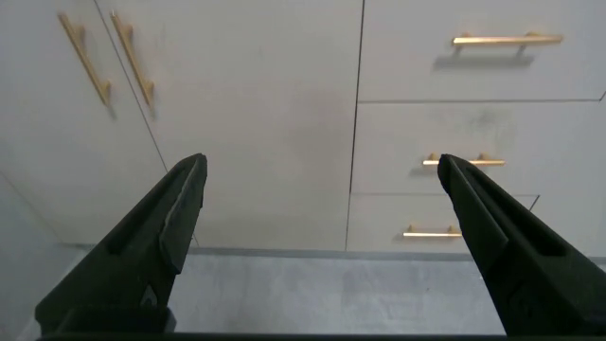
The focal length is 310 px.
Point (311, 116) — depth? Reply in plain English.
In camera coordinates, point (311, 116) has a depth of 50.8 cm.

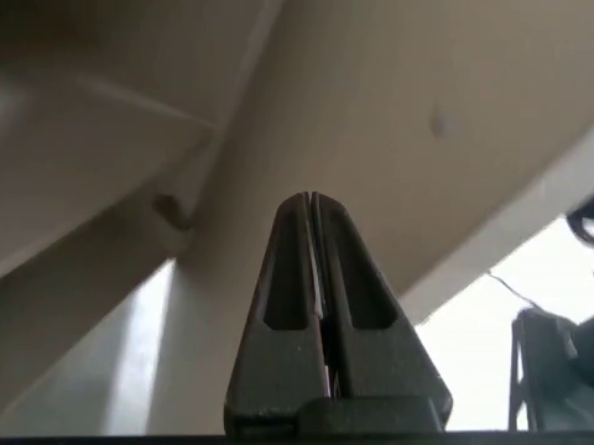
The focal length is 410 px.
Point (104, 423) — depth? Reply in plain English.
In camera coordinates, point (104, 423) has a depth of 62.8 cm.

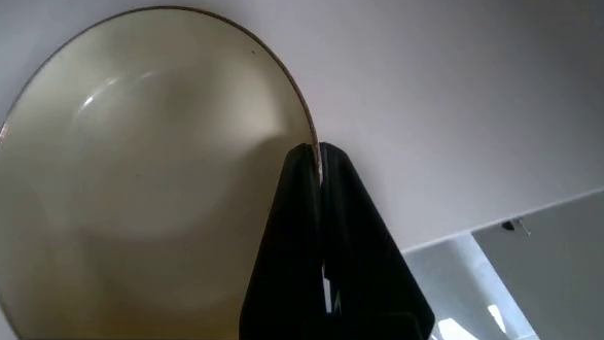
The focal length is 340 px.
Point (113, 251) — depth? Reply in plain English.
In camera coordinates, point (113, 251) has a depth of 16.9 cm.

